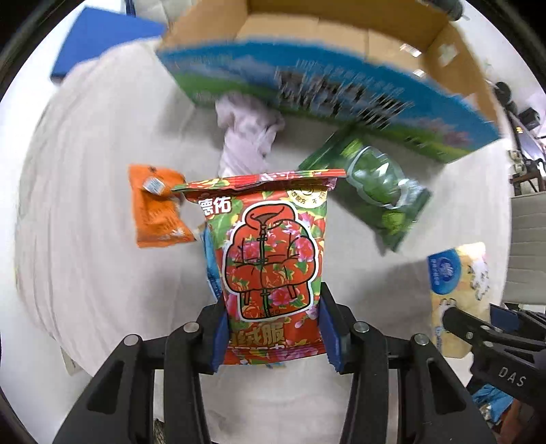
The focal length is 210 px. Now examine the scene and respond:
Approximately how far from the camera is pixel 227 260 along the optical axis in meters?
0.09

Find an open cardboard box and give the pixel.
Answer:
(341,44)

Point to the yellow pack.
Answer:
[457, 273]

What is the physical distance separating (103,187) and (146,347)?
294 mm

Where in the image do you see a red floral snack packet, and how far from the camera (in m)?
[269,252], 0.092 m

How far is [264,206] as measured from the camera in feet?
0.30

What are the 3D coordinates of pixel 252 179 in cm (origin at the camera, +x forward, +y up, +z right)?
(8.8, 2.2, -0.9)

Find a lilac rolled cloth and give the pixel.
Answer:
(246, 137)

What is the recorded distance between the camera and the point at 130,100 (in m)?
0.24

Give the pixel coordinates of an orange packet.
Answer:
(156, 211)

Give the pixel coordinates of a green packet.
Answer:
[375, 191]

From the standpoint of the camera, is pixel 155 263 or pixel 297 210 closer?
pixel 297 210

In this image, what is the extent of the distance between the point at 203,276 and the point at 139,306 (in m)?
0.11

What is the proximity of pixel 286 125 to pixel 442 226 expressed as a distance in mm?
239

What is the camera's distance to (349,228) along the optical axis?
218 millimetres

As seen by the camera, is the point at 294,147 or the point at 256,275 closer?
the point at 256,275

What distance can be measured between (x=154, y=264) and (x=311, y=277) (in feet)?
0.69

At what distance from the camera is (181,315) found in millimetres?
218

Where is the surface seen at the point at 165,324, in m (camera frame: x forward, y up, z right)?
(0.218, -0.117, -0.137)

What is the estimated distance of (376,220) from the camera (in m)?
0.20

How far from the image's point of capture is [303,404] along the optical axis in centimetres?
20.1

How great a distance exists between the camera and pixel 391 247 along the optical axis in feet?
0.68

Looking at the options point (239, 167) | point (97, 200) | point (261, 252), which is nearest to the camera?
point (261, 252)
